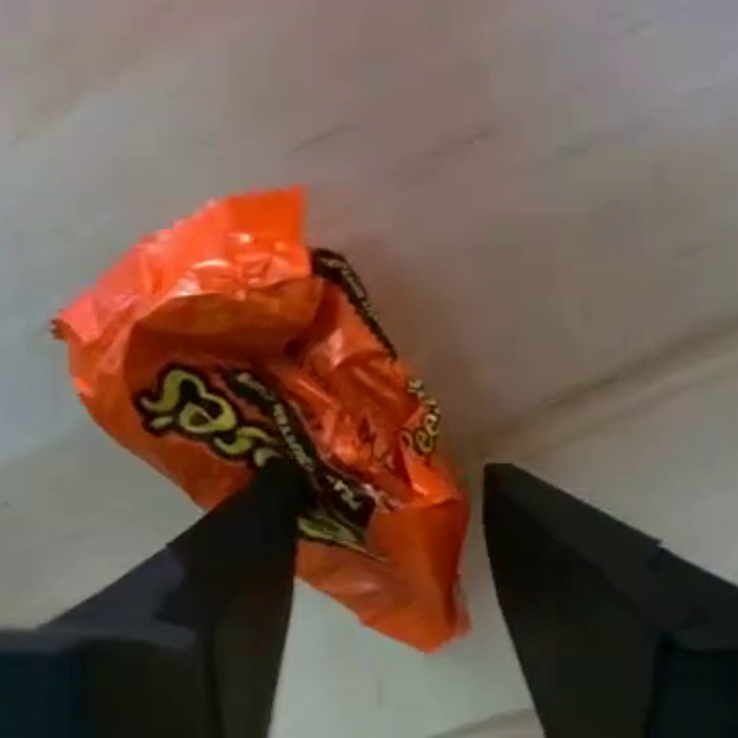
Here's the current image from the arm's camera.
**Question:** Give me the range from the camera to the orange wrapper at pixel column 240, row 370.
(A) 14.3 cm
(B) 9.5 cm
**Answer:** (B) 9.5 cm

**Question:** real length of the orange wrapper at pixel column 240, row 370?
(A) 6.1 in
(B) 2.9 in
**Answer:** (B) 2.9 in

